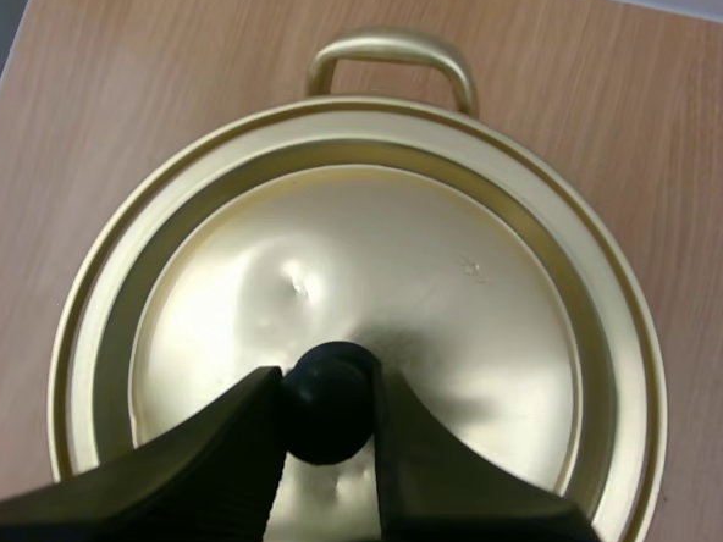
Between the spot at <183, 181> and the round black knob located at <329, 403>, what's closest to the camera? Pretty sure it's the round black knob located at <329, 403>.
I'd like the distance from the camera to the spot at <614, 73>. 20.8 cm from the camera.
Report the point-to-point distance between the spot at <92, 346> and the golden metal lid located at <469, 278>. Roughly 11.5 cm.
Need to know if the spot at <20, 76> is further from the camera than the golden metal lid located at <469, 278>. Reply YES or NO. YES.
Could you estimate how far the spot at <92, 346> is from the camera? Looks like 14.6 cm.
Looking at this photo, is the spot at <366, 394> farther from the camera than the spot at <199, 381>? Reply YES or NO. NO.
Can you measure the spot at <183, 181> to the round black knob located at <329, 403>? My estimate is 8.1 cm.
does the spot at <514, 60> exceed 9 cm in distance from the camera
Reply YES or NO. YES.
